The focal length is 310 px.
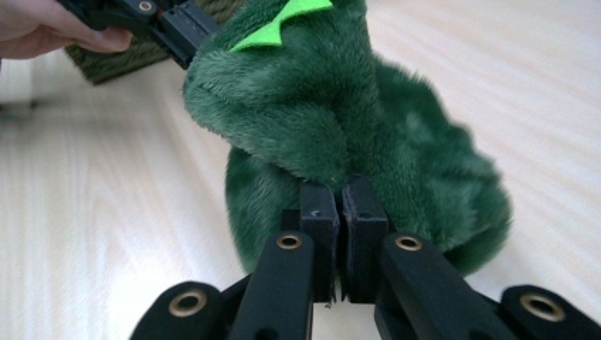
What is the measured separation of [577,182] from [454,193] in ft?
0.467

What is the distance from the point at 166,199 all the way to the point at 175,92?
0.391 ft

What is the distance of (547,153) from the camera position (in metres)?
0.201

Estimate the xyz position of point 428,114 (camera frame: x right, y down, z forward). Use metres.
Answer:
(0.057, -0.025, 0.136)

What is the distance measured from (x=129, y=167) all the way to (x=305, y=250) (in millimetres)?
207

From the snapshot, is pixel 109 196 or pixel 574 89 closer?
pixel 109 196

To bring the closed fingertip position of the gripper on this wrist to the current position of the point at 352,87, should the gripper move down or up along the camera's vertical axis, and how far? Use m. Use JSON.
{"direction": "up", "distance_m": 0.033}

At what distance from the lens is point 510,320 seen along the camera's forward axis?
53mm

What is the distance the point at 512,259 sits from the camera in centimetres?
16.2

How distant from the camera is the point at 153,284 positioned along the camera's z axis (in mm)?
171

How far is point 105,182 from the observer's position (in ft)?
0.730

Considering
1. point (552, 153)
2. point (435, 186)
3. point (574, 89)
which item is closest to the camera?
point (435, 186)

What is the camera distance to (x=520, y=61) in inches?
10.30

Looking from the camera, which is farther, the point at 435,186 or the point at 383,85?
the point at 383,85

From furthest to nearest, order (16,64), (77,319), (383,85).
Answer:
(16,64) → (77,319) → (383,85)

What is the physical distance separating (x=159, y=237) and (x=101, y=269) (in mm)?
36

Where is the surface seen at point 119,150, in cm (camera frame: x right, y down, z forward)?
(-14.2, -1.5, 24.1)

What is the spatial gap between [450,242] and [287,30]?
0.082 metres

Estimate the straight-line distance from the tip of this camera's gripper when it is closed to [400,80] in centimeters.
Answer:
7.5

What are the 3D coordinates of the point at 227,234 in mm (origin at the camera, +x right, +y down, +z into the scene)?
(-44, 39, 186)

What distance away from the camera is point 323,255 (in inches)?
3.02

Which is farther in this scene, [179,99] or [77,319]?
[179,99]

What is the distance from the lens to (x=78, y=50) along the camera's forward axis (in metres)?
0.273

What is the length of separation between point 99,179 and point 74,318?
98mm

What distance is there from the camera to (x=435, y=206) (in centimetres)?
9.7

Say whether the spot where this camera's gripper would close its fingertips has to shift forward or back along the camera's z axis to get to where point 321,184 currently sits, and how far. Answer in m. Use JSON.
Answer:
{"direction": "back", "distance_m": 0.017}

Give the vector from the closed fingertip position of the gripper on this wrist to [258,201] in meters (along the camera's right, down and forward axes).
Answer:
(-0.024, 0.005, 0.001)
